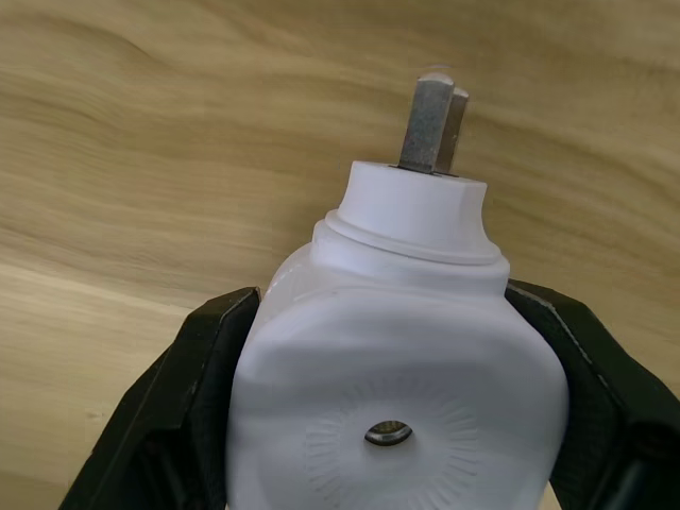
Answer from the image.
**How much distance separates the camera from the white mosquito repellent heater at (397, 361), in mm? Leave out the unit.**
65

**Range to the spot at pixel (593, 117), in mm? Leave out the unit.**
108

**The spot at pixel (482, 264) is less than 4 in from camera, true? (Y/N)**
Y

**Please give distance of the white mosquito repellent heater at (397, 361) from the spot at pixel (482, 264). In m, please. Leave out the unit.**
0.022

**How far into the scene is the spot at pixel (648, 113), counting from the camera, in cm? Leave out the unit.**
10.8

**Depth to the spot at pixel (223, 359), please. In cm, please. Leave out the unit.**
7.1

